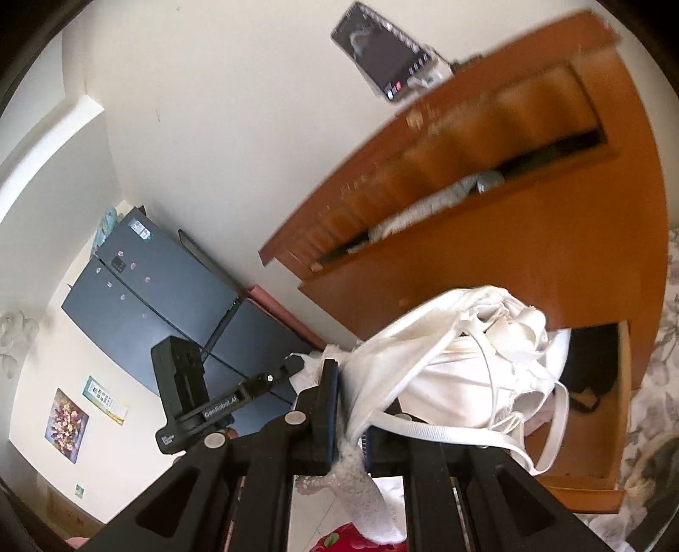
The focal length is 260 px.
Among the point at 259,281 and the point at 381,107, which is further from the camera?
the point at 259,281

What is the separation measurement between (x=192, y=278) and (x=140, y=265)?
33.7 centimetres

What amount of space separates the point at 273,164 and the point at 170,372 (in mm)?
701

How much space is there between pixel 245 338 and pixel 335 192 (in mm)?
1327

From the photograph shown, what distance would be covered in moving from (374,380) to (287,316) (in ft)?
4.910

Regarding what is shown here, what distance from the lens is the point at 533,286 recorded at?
0.196m

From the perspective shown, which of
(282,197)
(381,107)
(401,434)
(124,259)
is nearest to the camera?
(401,434)

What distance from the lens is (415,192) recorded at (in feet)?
0.655

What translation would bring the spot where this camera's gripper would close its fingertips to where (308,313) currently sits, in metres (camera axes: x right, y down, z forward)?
(-0.186, 0.057, 1.335)

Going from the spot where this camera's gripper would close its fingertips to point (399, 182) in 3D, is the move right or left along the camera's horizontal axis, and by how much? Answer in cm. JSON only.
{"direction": "right", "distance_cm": 4.6}

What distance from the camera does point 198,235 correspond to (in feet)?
4.114

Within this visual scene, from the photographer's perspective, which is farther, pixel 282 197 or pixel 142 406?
pixel 142 406

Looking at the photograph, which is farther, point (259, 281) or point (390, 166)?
point (259, 281)

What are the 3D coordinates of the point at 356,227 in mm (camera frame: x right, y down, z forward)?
(16, -73, 270)

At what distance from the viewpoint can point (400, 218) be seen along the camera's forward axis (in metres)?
0.234

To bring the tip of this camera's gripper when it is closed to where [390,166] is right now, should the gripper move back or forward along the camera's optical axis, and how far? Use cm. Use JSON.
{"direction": "forward", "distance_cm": 4.6}

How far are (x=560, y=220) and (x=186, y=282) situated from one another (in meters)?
1.527

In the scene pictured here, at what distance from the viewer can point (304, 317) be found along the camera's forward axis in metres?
1.535

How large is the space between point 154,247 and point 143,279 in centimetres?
19.8

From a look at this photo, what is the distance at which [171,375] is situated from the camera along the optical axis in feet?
0.658

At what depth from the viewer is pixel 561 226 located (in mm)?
138

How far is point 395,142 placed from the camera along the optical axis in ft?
0.498

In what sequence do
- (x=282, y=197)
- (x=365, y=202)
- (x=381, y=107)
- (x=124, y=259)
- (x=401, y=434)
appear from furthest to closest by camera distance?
1. (x=124, y=259)
2. (x=282, y=197)
3. (x=381, y=107)
4. (x=365, y=202)
5. (x=401, y=434)

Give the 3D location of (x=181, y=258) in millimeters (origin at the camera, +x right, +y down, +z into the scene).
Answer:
(-906, -214, 1274)

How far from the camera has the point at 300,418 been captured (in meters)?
0.077

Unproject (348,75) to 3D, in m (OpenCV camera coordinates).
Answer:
(0.015, -0.479, 0.417)

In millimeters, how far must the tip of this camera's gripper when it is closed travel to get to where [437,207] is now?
155
